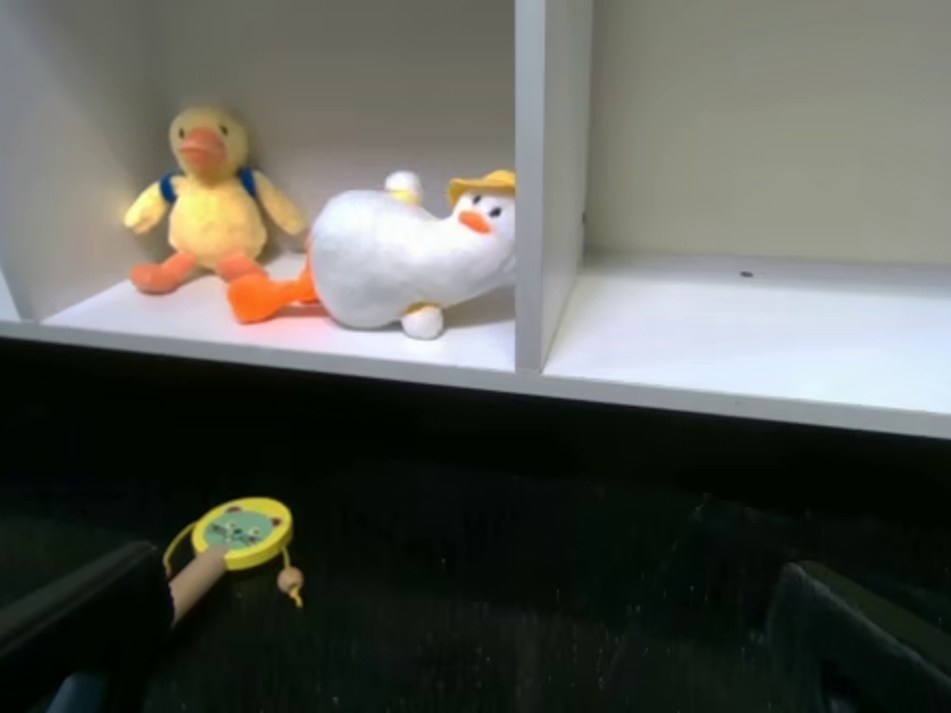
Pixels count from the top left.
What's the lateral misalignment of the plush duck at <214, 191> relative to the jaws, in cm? About 18.7 cm left.
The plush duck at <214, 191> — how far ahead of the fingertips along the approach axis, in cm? 36.8 cm ahead.
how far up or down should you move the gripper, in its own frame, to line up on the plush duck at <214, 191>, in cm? You'd move 3.2 cm down.
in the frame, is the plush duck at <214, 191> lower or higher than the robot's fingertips The plush duck at <214, 191> is higher in the frame.
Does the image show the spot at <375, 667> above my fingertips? No.
